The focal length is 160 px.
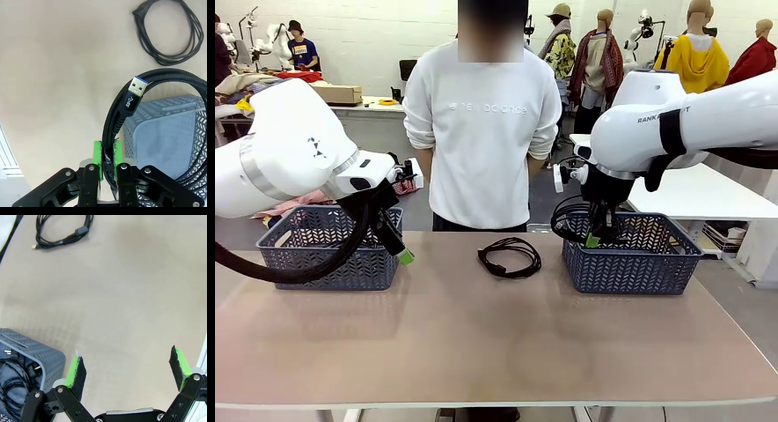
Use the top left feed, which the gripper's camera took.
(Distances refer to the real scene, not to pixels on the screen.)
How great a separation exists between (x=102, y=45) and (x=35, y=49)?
0.459 ft

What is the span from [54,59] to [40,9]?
4.55 inches

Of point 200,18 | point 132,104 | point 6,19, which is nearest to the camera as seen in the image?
point 132,104

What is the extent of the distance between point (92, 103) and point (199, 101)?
221 millimetres

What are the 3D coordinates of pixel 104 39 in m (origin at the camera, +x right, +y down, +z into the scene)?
(0.001, -0.130, 0.300)

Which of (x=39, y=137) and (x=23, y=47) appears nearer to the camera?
(x=23, y=47)

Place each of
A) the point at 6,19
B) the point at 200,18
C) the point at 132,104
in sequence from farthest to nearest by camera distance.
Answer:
the point at 200,18 → the point at 6,19 → the point at 132,104

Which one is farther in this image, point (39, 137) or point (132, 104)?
point (39, 137)

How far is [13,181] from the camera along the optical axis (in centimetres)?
53.3

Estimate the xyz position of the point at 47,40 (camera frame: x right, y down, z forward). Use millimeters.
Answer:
(-115, -129, 289)

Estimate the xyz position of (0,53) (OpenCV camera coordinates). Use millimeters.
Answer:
(-229, -112, 281)

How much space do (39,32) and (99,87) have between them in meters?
0.173

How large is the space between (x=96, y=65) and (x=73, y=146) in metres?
0.192

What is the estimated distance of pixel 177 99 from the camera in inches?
12.54

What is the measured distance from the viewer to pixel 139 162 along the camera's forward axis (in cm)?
38.5

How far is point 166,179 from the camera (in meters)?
0.086

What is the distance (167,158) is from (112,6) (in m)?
0.404

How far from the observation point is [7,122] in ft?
1.060

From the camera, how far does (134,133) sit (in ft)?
0.737

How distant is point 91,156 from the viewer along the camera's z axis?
368 mm

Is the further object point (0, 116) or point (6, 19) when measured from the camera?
point (0, 116)

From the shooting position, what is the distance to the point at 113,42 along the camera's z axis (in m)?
0.304

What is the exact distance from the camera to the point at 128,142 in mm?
304
